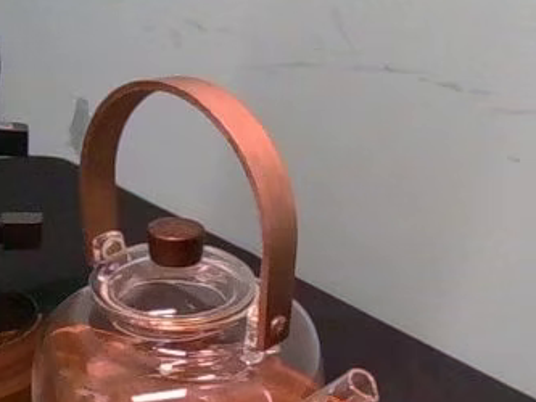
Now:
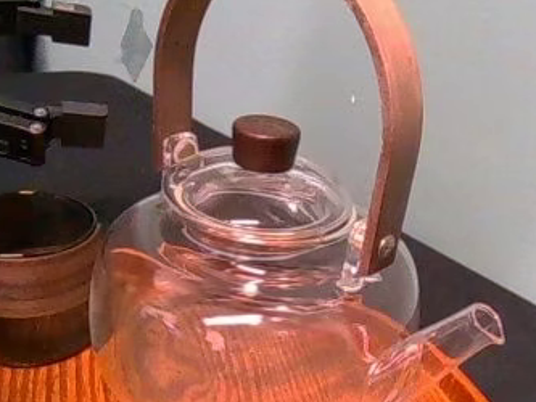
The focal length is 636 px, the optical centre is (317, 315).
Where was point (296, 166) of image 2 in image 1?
[206, 258]
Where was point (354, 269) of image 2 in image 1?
[254, 345]
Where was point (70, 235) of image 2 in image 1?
[14, 325]
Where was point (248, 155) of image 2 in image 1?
[161, 254]
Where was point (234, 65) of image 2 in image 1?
[172, 148]
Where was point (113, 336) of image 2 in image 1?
out of view
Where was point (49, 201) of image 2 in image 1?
out of view
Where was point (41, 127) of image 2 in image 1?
out of view
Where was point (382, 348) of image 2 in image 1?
out of view
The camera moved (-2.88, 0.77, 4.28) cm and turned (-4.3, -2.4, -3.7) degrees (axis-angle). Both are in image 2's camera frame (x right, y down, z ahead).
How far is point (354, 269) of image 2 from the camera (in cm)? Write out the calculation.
Same point in image 1: (254, 345)
Lens distortion: small
Corrected for the turn = (254, 345) rotated by (4.3, 2.4, 3.7) degrees = (281, 294)
Parallax in x = 281 − 354 = -73 px
Pixels from centre = 281 − 317 = -36 px
Depth = (focal length × move right − pixels from centre × move ahead) / parallax = (636 × (-2.88) − (-36) × 4.28) / (-73) = (-1831.68 − (-154.08)) / (-73) = -1677.6 / (-73) = 23.0 cm
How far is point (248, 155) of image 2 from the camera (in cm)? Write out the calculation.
Same point in image 1: (161, 254)
Lens distortion: small
Corrected for the turn = (161, 254) rotated by (4.3, 2.4, 3.7) degrees = (193, 197)
Parallax in x = 193 − 248 = -55 px
Pixels from centre = 193 − 317 = -124 px
Depth = (focal length × move right − pixels from centre × move ahead) / parallax = (636 × (-2.88) − (-124) × 4.28) / (-55) = (-1831.68 − (-530.72)) / (-55) = -1300.96 / (-55) = 23.7 cm
